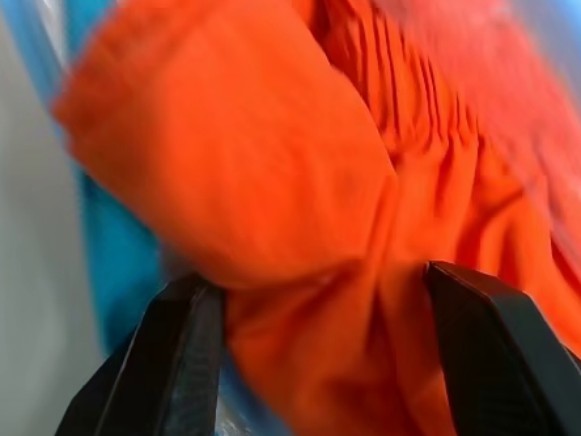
**Depth reading at point column 465, row 134 (centimetres)?**
about 12.7 cm

**Find out if point column 446, row 227 is farther than 5 cm from the camera
(yes/no)**
yes

**At what distance from the camera does point column 531, row 245 appear (centimetres)?**
about 11.4 cm

**Quick check: how far is point column 446, row 227 from point column 465, row 134 (centimetres)?**
about 3.1 cm

**Find the distance between point column 445, row 248 and the camera. Use centimetres.**
about 10.6 cm

